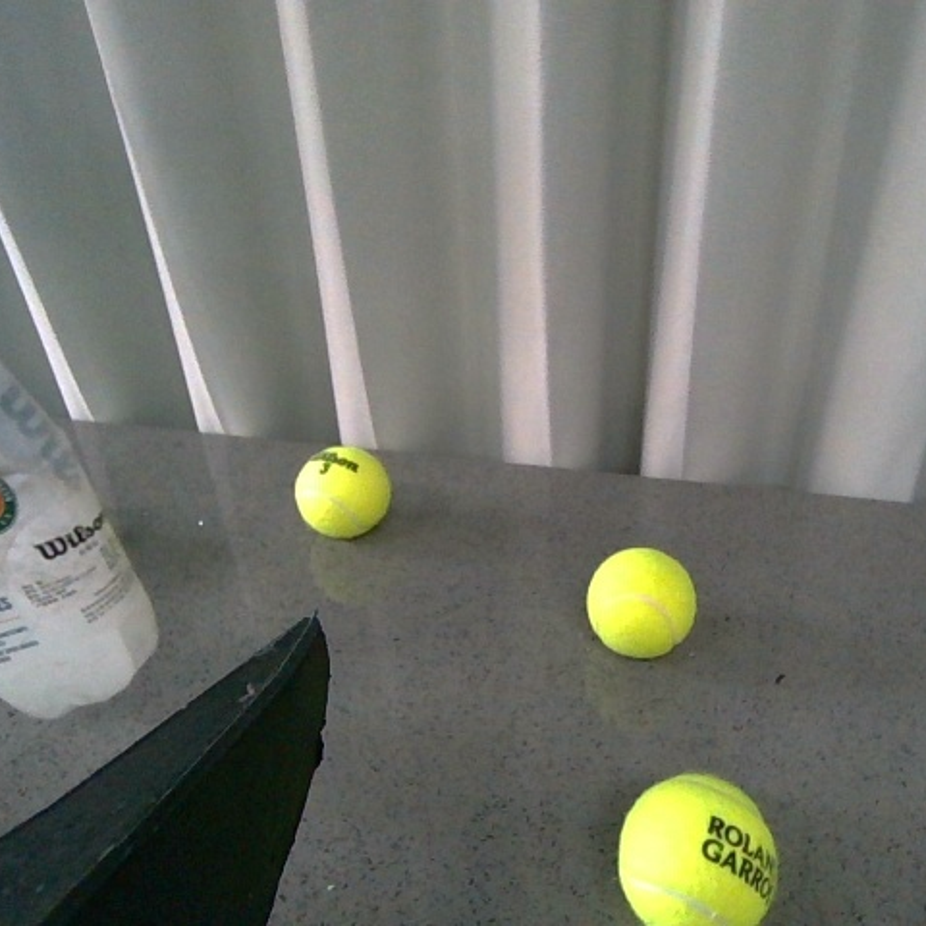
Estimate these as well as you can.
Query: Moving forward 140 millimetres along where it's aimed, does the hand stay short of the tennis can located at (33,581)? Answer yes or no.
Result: yes
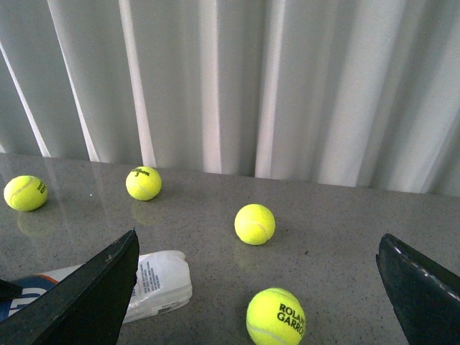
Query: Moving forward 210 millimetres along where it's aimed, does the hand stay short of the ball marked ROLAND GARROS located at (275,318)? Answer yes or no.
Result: no
